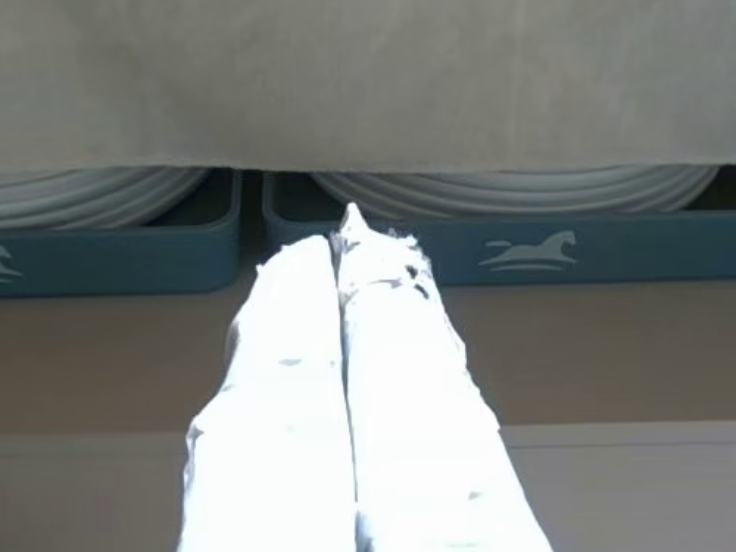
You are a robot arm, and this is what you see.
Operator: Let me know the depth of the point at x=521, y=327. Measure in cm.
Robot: The depth is 44.3 cm.
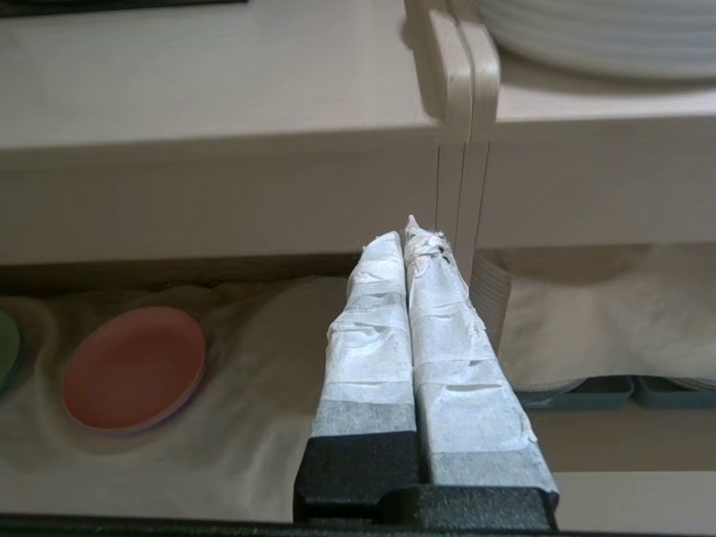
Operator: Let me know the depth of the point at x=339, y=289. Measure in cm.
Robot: The depth is 73.0 cm.
